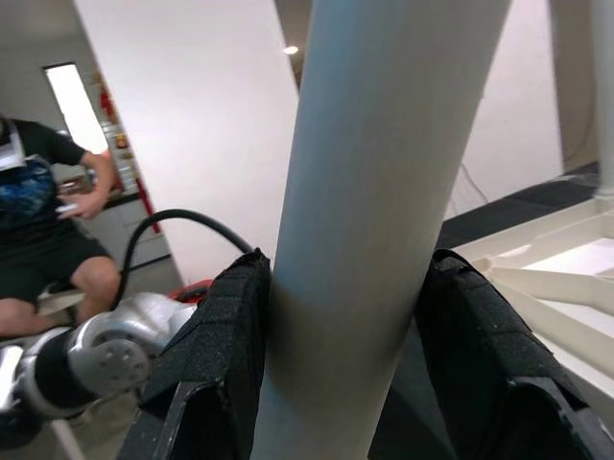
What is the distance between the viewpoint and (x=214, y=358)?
0.062m

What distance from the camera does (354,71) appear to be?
0.064m

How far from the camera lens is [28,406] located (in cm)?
26.0

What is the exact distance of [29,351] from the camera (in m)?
0.274

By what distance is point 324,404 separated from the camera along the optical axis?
0.296ft

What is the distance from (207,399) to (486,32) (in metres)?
0.073

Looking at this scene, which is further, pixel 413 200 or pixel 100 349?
pixel 100 349

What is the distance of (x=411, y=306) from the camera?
0.085 metres

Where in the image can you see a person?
(43,231)

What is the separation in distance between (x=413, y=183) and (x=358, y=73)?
0.070ft

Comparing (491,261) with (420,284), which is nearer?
(420,284)

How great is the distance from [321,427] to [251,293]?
40 mm

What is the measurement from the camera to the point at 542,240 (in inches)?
20.32

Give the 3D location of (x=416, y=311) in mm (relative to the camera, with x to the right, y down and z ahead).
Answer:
(28, 21, 95)

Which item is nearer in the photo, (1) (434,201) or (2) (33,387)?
(1) (434,201)

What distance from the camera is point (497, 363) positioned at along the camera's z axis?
6.1cm

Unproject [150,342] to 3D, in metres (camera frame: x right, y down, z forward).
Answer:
(-0.097, 0.074, 0.245)

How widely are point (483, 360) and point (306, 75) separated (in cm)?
6.0
